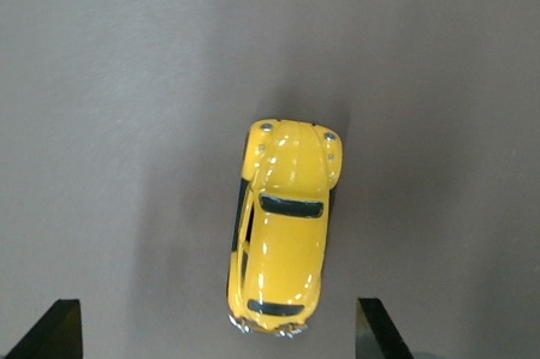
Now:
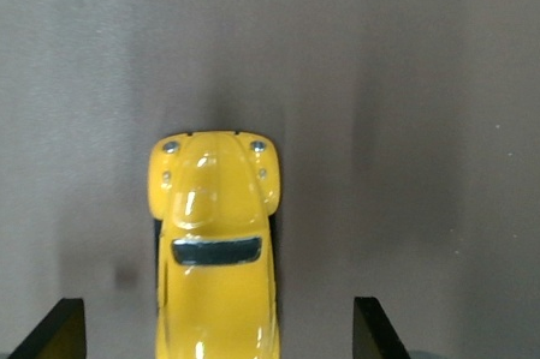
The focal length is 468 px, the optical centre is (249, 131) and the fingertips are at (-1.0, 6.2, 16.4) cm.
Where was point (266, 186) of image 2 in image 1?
[331, 167]
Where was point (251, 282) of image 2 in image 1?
[312, 233]
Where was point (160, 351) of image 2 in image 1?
[233, 275]
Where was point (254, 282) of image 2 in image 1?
[313, 233]
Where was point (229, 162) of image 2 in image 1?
[307, 145]
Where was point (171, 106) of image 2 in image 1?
[258, 91]
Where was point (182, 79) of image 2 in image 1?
[267, 71]
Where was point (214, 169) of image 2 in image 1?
[296, 149]
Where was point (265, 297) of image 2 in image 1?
[319, 247]
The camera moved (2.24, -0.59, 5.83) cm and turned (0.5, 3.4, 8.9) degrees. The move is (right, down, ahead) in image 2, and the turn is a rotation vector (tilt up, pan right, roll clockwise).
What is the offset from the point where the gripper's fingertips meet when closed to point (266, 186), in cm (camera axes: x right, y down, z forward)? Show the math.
Same point in image 1: (331, 167)
Lens distortion: small
Without the rotation = (331, 167) rotated by (-0.5, -3.4, -8.9) degrees = (308, 160)
Shift in x = 308 − 266 = 42 px
Pixels from centre = 308 − 249 = 59 px
Depth = (focal length × move right − pixels from centre × move ahead) ÷ shift = (468 × 2.24 − 59 × 5.83) ÷ 42 = (1048.32 − 343.97) ÷ 42 = 704.35 ÷ 42 = 16.8 cm
Right of the camera = (x − centre x) × depth ÷ focal length = (266 − 249) × 16.8 ÷ 468 = 0.6 cm
Down from the camera = (y − centre y) × depth ÷ focal length = (186 − 131) × 16.8 ÷ 468 = 2.0 cm
From the fingertips = (right, down, depth) − fingertips = (0.6, 2.0, 16.8) − (-1.0, 6.2, 16.4) = (1.6, -4.2, 0.4) cm
Would closing now pinch that exact spot? no
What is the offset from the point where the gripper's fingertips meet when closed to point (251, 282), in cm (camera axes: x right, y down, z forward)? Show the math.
Same point in image 1: (312, 233)
Lens distortion: small
Without the rotation = (312, 233) rotated by (-0.5, -3.4, -8.9) degrees = (299, 228)
Shift in y = 228 − 282 = -54 px
Pixels from centre = 228 − 131 = 97 px
Depth = (focal length × move down − pixels from centre × move ahead) ÷ shift = (468 × (-0.59) − 97 × 5.83) ÷ (-54) = (-276.12 − 565.51) ÷ (-54) = -841.63 ÷ (-54) = 15.6 cm
Right of the camera = (x − centre x) × depth ÷ focal length = (251 − 249) × 15.6 ÷ 468 = 0.1 cm
Down from the camera = (y − centre y) × depth ÷ focal length = (282 − 131) × 15.6 ÷ 468 = 5.0 cm
From the fingertips = (right, down, depth) − fingertips = (0.1, 5.0, 15.6) − (-1.0, 6.2, 16.4) = (1.1, -1.2, -0.8) cm
Would closing now pinch that exact spot? maybe
